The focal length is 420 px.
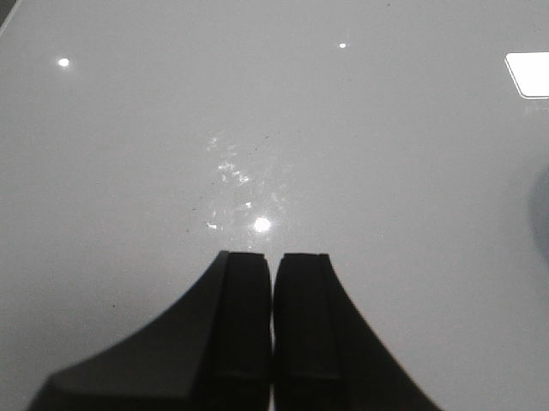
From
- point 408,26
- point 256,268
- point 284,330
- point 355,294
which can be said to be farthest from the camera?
point 408,26

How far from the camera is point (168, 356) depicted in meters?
0.07

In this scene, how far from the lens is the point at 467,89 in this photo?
42.3 centimetres

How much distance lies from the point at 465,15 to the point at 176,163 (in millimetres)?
377

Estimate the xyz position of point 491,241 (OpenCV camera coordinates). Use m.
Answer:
(0.166, 0.042, 0.325)

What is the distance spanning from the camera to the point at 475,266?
0.31 m

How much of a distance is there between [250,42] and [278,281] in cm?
42.7

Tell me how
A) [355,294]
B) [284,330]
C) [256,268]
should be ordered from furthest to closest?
1. [355,294]
2. [256,268]
3. [284,330]

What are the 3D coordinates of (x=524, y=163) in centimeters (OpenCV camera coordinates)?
(21.5, -2.0, 36.6)

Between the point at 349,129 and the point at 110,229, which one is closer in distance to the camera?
the point at 110,229

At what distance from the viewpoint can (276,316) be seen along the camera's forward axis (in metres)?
0.09

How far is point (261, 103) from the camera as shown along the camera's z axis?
1.392 feet

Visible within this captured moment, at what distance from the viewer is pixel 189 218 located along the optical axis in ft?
1.14

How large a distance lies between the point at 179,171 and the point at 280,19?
0.809 ft

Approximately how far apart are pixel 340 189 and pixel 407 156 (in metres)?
0.07

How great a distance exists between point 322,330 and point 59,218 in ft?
1.09

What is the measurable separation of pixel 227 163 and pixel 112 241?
4.60 inches

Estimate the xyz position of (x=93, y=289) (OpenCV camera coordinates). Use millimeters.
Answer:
(-136, 77, 316)

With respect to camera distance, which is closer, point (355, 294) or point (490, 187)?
point (355, 294)

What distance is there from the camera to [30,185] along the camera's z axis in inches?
14.80

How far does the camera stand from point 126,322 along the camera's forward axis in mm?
300

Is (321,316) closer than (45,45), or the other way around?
(321,316)

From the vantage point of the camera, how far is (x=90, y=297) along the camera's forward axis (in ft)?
1.02
